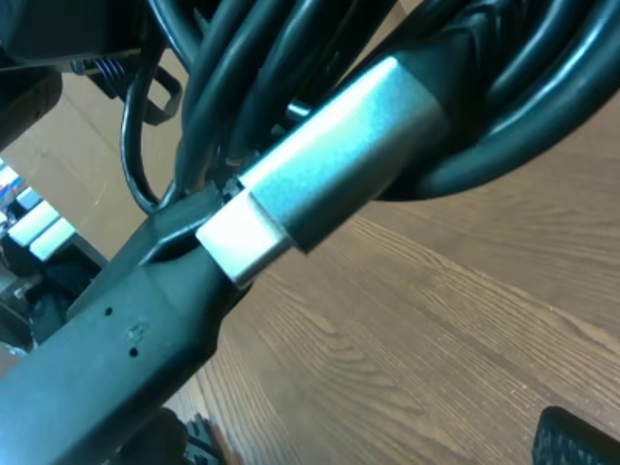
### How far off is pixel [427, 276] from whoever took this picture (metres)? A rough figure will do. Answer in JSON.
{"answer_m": 0.62}

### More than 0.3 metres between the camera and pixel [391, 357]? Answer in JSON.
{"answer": true}

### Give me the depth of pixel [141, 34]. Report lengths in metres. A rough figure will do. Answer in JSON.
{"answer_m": 0.13}

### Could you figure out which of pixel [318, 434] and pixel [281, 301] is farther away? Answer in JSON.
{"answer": "pixel [281, 301]"}

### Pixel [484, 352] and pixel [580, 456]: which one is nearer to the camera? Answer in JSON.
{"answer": "pixel [580, 456]"}

